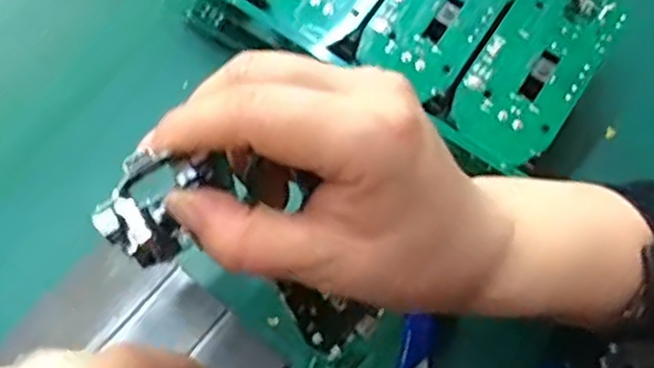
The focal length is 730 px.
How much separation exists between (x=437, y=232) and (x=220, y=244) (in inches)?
2.63

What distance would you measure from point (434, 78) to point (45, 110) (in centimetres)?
21.5

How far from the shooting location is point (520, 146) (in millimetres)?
306

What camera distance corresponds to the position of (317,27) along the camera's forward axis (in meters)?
0.319

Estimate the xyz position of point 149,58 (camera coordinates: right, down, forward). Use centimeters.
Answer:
(-9.5, -6.7, 38.3)

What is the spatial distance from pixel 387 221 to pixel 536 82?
0.452 feet

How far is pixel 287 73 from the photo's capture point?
217mm

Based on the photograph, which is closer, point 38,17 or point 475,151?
point 475,151

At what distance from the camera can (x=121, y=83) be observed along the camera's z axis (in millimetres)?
389

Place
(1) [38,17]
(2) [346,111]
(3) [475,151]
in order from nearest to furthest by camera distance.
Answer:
(2) [346,111]
(3) [475,151]
(1) [38,17]

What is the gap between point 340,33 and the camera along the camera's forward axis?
320 mm

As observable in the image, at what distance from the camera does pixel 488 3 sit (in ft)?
1.063

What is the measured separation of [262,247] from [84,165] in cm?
21.2

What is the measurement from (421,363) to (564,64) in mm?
143

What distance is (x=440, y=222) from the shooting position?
0.735 feet

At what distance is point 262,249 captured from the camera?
225mm

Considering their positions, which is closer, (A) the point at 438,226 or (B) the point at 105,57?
(A) the point at 438,226

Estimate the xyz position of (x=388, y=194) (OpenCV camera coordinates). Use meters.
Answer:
(0.018, 0.003, 0.215)

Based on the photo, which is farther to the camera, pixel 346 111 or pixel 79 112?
pixel 79 112

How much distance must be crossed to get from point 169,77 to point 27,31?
0.263 ft

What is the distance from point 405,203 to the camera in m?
0.216

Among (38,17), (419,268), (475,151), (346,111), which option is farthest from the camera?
(38,17)

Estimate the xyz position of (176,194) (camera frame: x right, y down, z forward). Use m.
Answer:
(-0.046, 0.003, 0.223)
